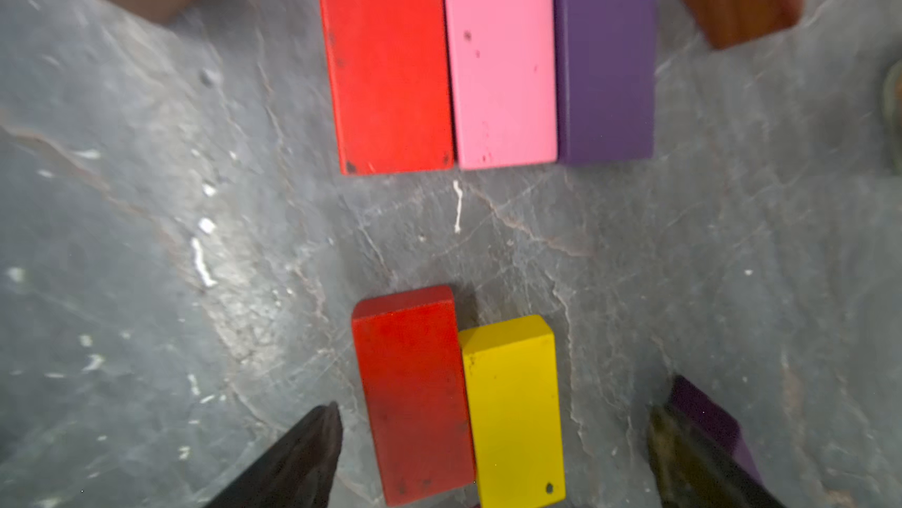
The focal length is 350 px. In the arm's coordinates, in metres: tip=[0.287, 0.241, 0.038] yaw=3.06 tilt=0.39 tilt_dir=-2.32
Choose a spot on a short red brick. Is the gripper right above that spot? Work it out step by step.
Short red brick: at (408, 392)
Where the gripper would land: (483, 383)
Offset right in the picture ≈ -0.023 m
Offset up in the picture ≈ 0.000 m
Picture right, in the arm's axes = (cos(yaw), sin(yaw)) = (cos(3.06), sin(3.06)) = (-0.997, 0.082)
Picture up, in the arm's axes = (-sin(yaw), cos(yaw)) = (-0.082, -0.997)
Move = offset right × picture right + offset up × picture up = -0.023 × (-0.997, 0.082) + 0.000 × (-0.082, -0.997) = (0.023, -0.002) m
Target = tip + move = (0.287, 0.241) + (0.023, -0.002) = (0.310, 0.239) m
Length of the move = √(0.023² + (-0.002)²) = 0.023 m
Lined up (within 0.02 m)? 0.023 ≥ 0.02, so no
